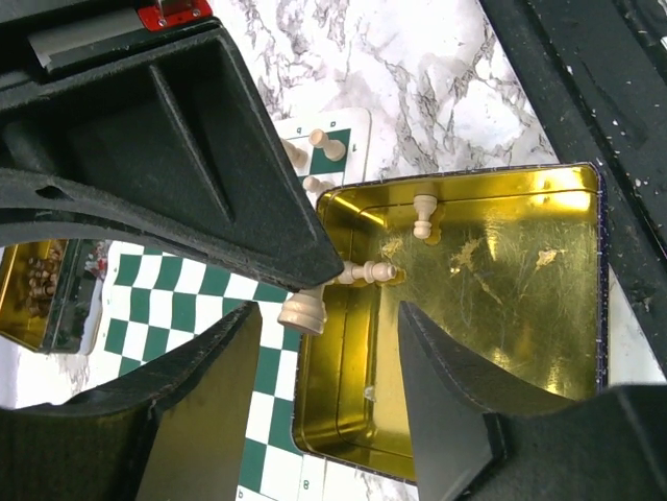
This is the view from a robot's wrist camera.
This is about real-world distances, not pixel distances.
how far apart point (x=222, y=409) and point (x=465, y=368)
Tell me briefly. -> Roughly 54 millimetres.
how far apart point (x=19, y=182) and point (x=368, y=410)
Tell me briefly. -> Roughly 251 millimetres.
how far apart point (x=653, y=208) and point (x=430, y=291)
Tell me briefly. -> Roughly 135 millimetres.
Between point (x=368, y=410) and point (x=172, y=458), which is at greater depth? Tell me briefly. -> Point (x=368, y=410) sits farther back.
Which is closest to the camera between point (x=653, y=208) and point (x=465, y=368)? Tell me briefly. -> It's point (x=465, y=368).
what depth is point (x=222, y=409) at
Tell me briefly. -> The depth is 101 millimetres.
In this picture, how far from the camera is point (x=430, y=291)? Tell me briefly. -> Maybe 298 millimetres.
